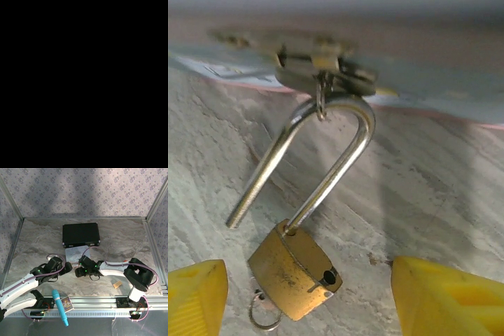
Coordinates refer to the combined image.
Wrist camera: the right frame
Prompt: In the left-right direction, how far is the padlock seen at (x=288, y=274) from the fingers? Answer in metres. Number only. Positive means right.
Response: -0.007

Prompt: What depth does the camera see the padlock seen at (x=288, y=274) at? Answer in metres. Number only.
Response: 0.090

